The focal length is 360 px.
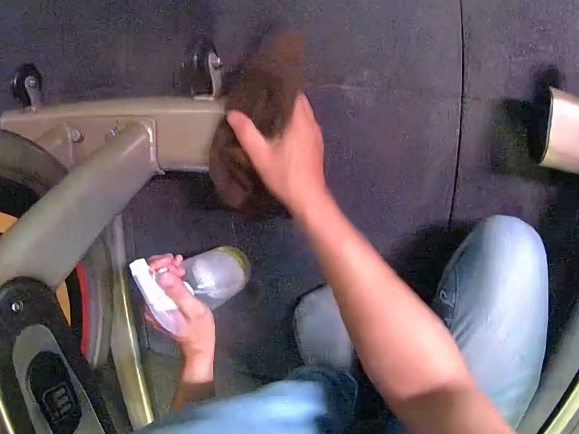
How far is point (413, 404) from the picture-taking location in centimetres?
29.7

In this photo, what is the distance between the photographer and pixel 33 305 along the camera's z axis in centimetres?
25.0

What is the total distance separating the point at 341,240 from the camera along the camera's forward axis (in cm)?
34.8

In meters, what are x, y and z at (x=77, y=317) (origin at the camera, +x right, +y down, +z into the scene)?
(-0.284, 0.142, 0.419)

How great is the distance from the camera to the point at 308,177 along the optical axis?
0.362 m

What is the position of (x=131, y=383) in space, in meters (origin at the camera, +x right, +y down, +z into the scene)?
(-0.264, 0.292, 0.533)

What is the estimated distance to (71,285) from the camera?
16.09 inches

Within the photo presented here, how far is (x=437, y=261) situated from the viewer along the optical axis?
51.3cm

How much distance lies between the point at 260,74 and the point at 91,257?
0.329m

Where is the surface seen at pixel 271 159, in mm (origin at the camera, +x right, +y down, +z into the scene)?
(-18, -59, 365)

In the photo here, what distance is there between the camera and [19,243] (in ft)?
0.813

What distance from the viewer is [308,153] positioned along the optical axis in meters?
0.366

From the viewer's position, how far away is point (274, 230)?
537mm
